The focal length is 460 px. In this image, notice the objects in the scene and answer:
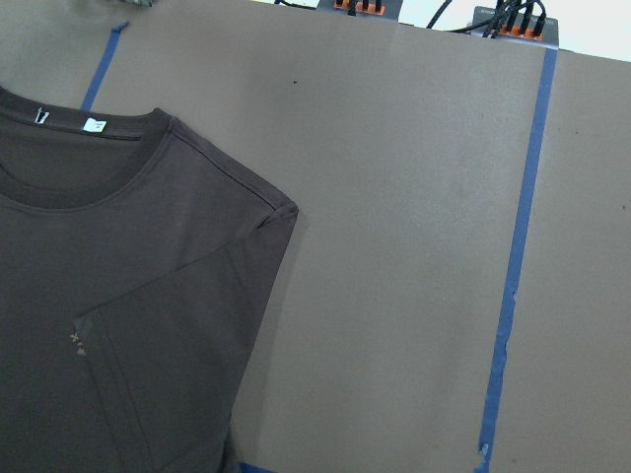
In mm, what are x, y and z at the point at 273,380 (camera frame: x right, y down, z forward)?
(-33, 112, 351)

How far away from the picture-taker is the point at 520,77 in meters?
0.400

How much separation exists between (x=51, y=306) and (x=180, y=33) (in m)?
0.276

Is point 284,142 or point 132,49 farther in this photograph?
point 132,49

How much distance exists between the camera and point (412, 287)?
1.184 ft

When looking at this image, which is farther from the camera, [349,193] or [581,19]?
[581,19]

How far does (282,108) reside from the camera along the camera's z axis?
0.409 metres

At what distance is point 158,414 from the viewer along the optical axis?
34.6cm

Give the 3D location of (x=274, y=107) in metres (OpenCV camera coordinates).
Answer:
(-0.038, -0.115, 0.410)

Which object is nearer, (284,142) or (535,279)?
(535,279)

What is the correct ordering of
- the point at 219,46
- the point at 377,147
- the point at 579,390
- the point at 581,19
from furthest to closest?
the point at 581,19
the point at 219,46
the point at 377,147
the point at 579,390

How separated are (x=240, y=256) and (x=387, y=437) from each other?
7.06 inches

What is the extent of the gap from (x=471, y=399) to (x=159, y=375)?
0.780 ft

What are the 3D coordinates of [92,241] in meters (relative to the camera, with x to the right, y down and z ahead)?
(-0.191, 0.006, 0.388)

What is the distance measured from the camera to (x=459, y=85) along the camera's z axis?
0.402m

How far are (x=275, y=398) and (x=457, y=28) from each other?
42.7cm

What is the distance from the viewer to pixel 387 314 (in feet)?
1.171

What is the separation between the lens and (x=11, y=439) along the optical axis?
1.145 feet

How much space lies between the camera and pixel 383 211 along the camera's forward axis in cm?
37.8

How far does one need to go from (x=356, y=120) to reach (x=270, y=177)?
91mm

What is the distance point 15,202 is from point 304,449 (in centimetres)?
32.4

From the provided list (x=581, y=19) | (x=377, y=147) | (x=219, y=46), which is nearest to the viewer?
(x=377, y=147)

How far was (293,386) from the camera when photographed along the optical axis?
0.348 metres
